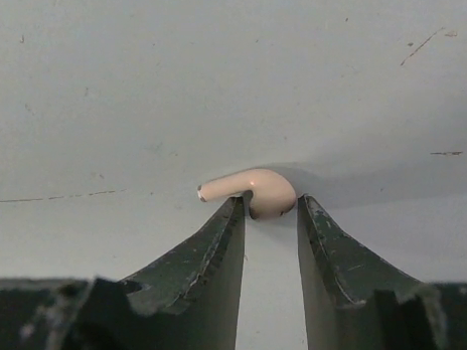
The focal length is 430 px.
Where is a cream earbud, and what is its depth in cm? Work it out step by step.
Pixel: (275, 196)
Opposite edges: (198, 194), (295, 194)
Apparent size = 295 − 198 = 97 px
True size ≈ 3.3 cm
Depth = focal length × true size / apparent size = 430 × 3.3 / 97 = 14.6 cm
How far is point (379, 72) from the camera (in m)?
0.131
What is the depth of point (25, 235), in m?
0.153
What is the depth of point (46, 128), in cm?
13.4
